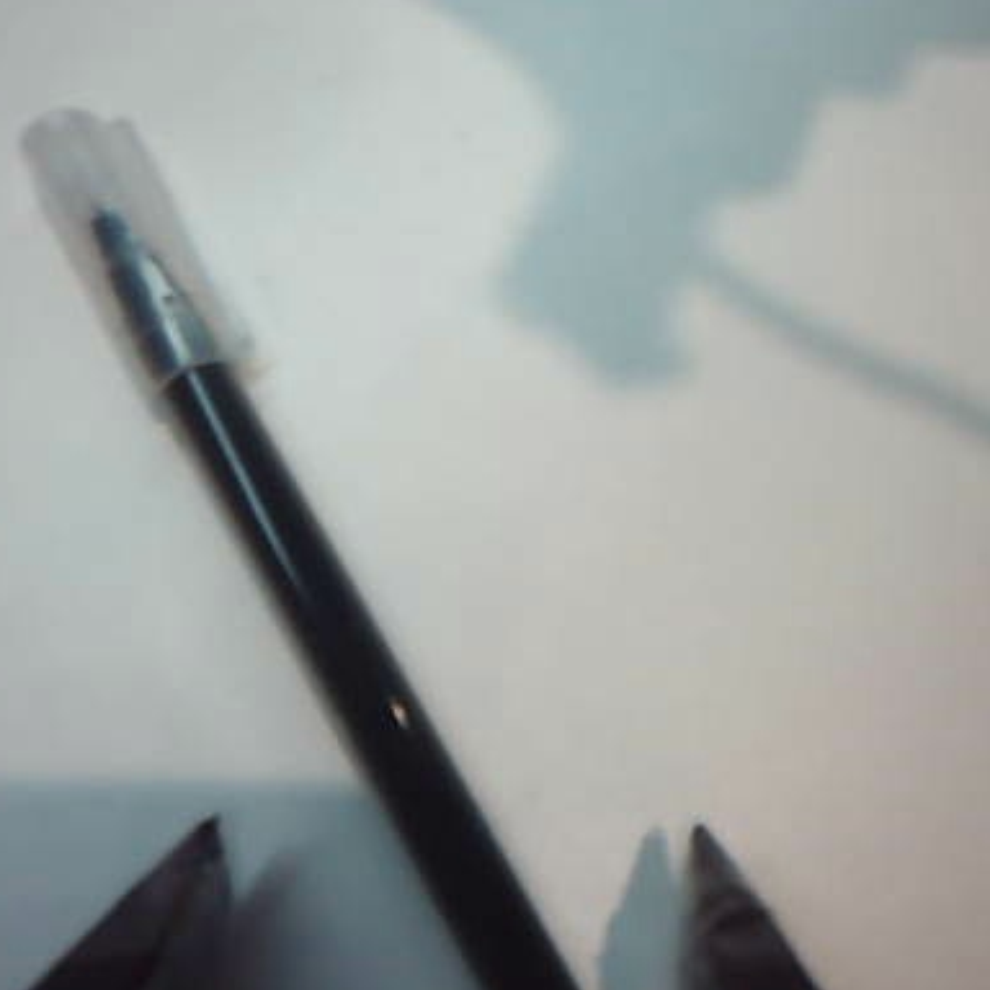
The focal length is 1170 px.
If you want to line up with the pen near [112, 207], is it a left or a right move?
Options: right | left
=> left
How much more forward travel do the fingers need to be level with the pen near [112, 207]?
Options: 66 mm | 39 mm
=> 66 mm
